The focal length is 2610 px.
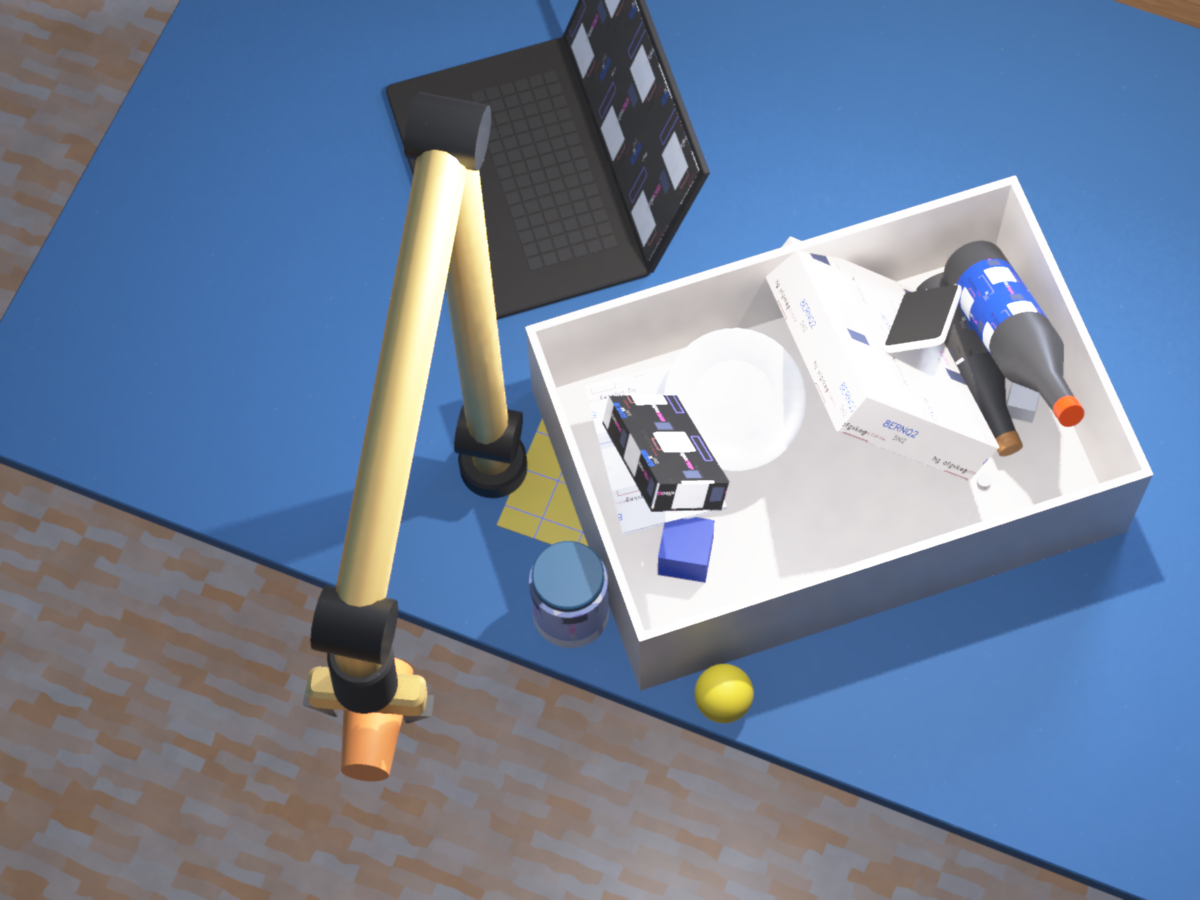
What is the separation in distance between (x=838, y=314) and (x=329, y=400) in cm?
63.0

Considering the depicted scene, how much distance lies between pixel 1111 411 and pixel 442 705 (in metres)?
1.145

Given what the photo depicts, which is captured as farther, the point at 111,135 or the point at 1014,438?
the point at 111,135

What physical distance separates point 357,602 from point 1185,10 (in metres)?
1.496

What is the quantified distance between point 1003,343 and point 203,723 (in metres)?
1.336

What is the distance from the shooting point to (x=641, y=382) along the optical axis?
3.013 meters

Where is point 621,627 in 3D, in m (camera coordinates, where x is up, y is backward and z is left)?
(-0.201, -2.959, -0.024)

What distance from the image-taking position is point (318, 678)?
2.531 m

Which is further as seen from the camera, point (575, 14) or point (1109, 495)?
point (575, 14)

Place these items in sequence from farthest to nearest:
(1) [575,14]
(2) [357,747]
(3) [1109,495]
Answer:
1. (1) [575,14]
2. (3) [1109,495]
3. (2) [357,747]

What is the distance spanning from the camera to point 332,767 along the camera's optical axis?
3617mm

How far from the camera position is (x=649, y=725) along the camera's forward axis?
11.920 feet

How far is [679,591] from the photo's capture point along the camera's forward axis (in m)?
3.017

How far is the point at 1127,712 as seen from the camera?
2952 millimetres

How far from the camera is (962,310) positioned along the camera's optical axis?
303.7 centimetres

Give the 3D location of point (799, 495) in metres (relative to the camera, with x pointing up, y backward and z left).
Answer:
(-0.053, -3.062, -0.234)

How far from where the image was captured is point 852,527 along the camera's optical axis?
9.990 ft
